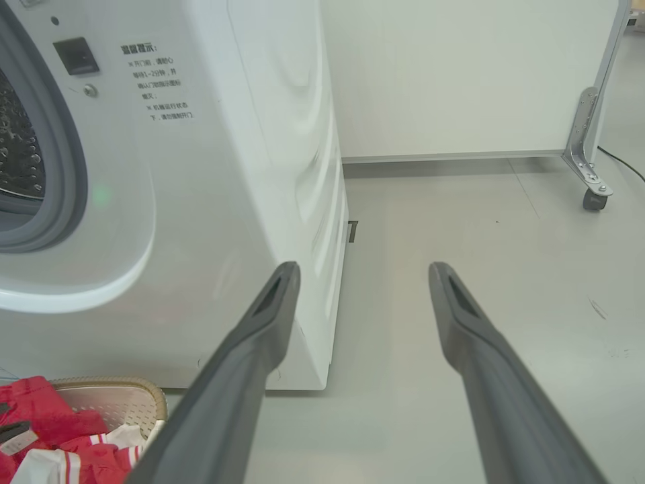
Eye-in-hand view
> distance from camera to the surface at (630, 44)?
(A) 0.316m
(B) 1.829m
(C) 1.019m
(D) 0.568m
B
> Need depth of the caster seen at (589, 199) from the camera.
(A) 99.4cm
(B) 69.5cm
B
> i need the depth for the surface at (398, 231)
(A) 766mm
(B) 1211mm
A
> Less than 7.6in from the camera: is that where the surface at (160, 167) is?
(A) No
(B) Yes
A
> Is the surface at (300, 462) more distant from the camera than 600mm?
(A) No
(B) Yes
A
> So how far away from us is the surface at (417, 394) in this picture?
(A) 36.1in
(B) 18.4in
B
